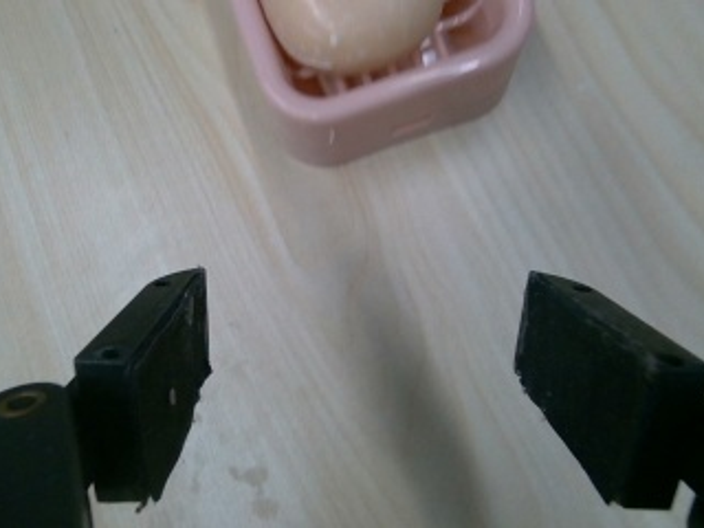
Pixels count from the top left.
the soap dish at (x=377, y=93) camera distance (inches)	5.5
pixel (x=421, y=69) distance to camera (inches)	5.5
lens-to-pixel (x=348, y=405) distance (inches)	6.2
